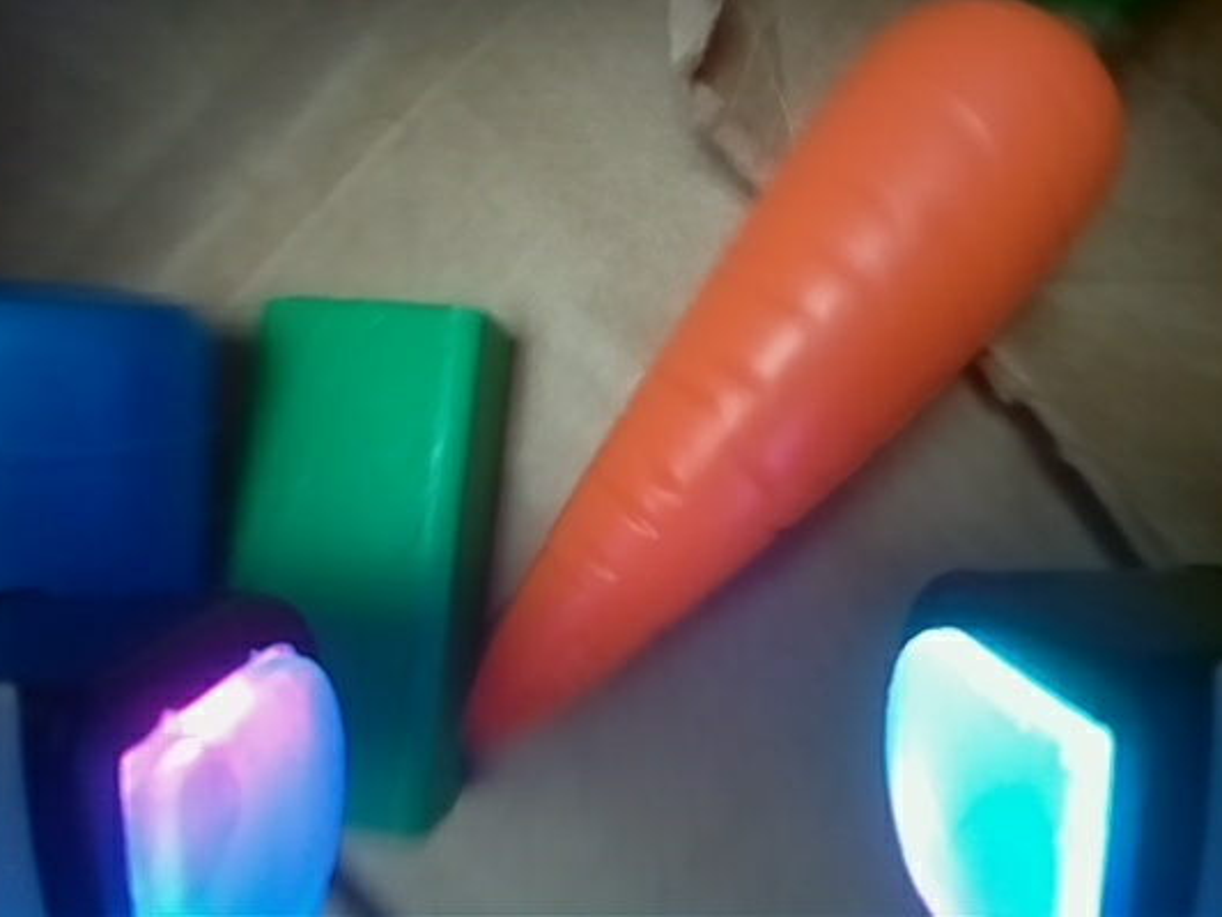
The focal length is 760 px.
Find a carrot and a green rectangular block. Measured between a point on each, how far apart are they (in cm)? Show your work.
Carrot: at (823, 368), depth ≈ 7.8 cm
Green rectangular block: at (377, 529), depth ≈ 9.0 cm
Offset in the image plane ≈ 5.3 cm
Depth offset = 9.0 - 7.8 = 1.2 cm
Total distance = √(offset in the image plane² + depth offset²) = √(5.3² + 1.2²) = 5.4 cm
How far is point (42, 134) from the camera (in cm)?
9.7
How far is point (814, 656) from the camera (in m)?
0.097
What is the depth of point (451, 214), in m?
0.106
